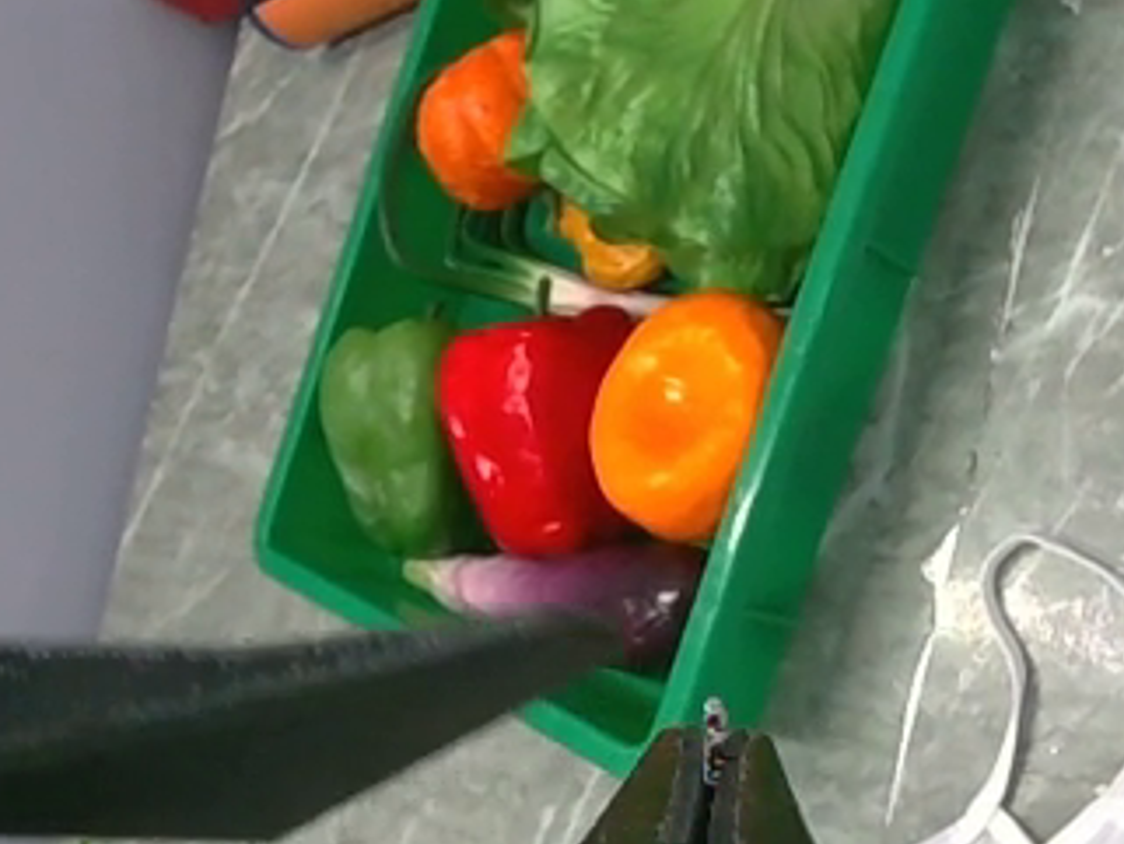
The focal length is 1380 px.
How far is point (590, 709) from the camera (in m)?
0.47
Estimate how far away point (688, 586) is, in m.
0.46
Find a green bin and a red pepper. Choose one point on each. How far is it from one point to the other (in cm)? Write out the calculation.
Green bin: at (908, 236), depth ≈ 45.4 cm
Red pepper: at (533, 429), depth ≈ 48.1 cm
Difference across the image ≈ 14.1 cm
Depth difference = 48.1 - 45.4 = 2.7 cm
Distance = √(difference across the image² + depth difference²) = √(14.1² + 2.7²) = 14.4 cm
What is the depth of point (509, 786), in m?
0.55
